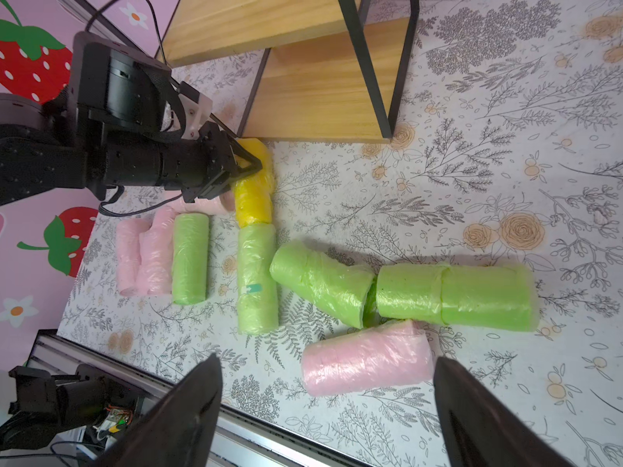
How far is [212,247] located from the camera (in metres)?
0.466

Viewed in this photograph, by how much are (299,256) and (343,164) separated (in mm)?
151

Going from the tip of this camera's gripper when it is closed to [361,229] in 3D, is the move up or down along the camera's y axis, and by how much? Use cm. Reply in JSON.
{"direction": "up", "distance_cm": 5.5}

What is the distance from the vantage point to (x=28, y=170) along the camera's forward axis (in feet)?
0.707

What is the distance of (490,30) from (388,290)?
359mm

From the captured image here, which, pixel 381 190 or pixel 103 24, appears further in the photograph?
pixel 103 24

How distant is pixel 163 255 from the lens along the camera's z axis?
460mm

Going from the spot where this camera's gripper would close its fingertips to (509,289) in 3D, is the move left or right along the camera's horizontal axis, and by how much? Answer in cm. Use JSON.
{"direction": "right", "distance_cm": 17.0}

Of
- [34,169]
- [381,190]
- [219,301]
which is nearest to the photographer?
[34,169]

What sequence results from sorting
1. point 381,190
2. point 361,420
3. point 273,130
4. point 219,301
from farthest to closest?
1. point 273,130
2. point 219,301
3. point 381,190
4. point 361,420

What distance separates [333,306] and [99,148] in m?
0.265

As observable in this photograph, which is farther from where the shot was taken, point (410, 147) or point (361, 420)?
point (410, 147)

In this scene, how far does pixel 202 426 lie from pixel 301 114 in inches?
16.85

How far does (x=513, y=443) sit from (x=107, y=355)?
64.9 cm

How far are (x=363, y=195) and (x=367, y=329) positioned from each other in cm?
16.5

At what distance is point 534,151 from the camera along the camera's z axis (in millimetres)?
279

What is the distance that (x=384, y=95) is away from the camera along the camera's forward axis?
1.230ft

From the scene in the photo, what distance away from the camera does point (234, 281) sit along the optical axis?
0.424m

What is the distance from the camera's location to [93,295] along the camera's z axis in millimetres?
590

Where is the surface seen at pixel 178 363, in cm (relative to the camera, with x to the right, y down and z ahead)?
(-21.1, 19.3, 43.2)

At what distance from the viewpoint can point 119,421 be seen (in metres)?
0.424

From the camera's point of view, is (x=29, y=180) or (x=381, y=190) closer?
(x=29, y=180)

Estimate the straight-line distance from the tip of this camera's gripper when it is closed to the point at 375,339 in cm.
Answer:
18.7

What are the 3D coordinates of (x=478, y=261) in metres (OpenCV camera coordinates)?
(0.183, 0.029, 0.277)

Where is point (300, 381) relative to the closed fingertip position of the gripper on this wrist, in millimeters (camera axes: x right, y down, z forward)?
(-19, 125, 239)

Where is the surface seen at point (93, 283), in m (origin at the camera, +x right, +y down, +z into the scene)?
(-0.475, 0.102, 0.599)

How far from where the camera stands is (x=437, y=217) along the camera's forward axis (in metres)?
0.308
